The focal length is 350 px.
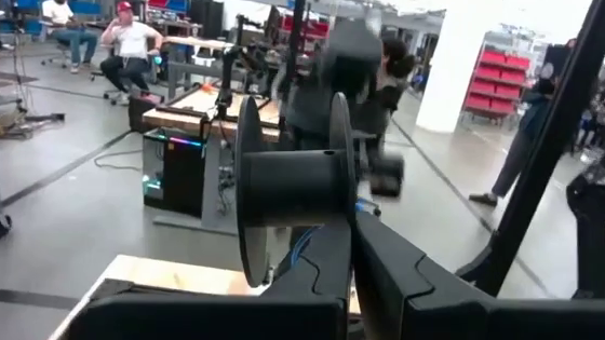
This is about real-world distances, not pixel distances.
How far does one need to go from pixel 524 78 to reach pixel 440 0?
1.90 metres

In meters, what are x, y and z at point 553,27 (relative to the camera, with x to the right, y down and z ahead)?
(3.402, -1.932, 4.555)

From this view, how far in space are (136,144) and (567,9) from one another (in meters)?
5.57

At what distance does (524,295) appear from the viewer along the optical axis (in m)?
2.15

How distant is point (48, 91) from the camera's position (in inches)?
184.85

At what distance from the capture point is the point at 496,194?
11.123 ft

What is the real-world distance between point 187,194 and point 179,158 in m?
0.27

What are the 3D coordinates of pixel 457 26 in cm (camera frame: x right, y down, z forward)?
(218.0, -202.1, 479.8)

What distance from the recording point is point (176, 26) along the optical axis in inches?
178.87

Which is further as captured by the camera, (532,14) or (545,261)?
(532,14)

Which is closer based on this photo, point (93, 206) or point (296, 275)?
point (296, 275)

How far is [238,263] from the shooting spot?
2.09 meters

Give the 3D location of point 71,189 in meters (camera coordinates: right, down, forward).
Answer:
(-1.672, 0.141, 2.575)

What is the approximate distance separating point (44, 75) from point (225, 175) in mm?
4056

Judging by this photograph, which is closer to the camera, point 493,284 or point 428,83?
point 493,284

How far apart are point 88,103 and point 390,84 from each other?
4.09 meters

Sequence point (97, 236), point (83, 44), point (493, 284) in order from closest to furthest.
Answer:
point (493, 284)
point (97, 236)
point (83, 44)

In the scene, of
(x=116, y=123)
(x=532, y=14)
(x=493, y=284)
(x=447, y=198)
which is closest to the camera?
(x=493, y=284)

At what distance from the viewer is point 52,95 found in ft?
15.03

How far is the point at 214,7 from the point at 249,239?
16.740 feet

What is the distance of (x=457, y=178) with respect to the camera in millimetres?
3864

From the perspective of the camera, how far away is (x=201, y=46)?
4244 mm

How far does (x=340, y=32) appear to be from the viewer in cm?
36.0
